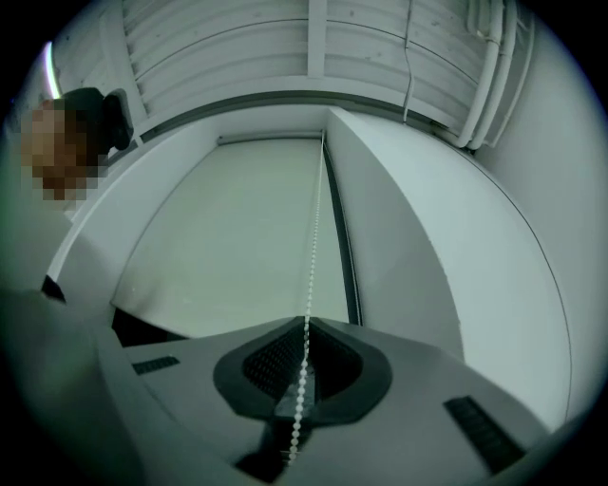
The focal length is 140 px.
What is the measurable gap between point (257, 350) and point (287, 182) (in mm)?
581

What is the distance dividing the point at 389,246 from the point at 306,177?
480 mm

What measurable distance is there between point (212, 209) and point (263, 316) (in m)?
0.427

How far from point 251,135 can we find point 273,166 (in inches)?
20.28

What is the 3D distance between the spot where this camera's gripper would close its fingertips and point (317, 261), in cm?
26.3

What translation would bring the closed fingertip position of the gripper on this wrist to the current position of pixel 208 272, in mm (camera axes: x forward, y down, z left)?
(234, 31, 255)

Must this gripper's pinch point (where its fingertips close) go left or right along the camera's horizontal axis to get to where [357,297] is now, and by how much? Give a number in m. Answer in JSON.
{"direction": "right", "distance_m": 0.129}

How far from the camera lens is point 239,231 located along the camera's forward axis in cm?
41.9

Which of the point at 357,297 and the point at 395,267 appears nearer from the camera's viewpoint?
the point at 395,267

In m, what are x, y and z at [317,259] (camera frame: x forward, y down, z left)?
(0.370, 0.047, -0.032)

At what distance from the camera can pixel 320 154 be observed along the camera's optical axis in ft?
2.359

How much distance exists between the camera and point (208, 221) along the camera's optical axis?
0.442 meters

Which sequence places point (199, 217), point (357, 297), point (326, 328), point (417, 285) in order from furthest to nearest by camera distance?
point (199, 217) > point (357, 297) > point (417, 285) > point (326, 328)

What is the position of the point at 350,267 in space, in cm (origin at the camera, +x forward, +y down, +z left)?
(35.8, 6.6, -11.5)

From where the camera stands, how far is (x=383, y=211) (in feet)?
0.787

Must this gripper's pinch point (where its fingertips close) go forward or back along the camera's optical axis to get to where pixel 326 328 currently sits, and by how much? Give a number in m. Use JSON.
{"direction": "back", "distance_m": 0.023}

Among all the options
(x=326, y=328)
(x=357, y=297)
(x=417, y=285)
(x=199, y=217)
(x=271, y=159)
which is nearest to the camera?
(x=326, y=328)

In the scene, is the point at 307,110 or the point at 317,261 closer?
the point at 317,261

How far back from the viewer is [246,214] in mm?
456

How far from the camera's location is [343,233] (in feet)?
1.373

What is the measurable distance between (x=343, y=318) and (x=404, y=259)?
187 millimetres

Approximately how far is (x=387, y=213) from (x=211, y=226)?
500mm

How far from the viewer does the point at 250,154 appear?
733 mm

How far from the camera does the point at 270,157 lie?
699 mm

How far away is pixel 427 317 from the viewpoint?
0.123 metres

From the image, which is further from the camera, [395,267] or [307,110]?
[307,110]

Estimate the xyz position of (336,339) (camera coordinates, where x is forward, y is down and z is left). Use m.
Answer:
(0.070, 0.055, -0.017)
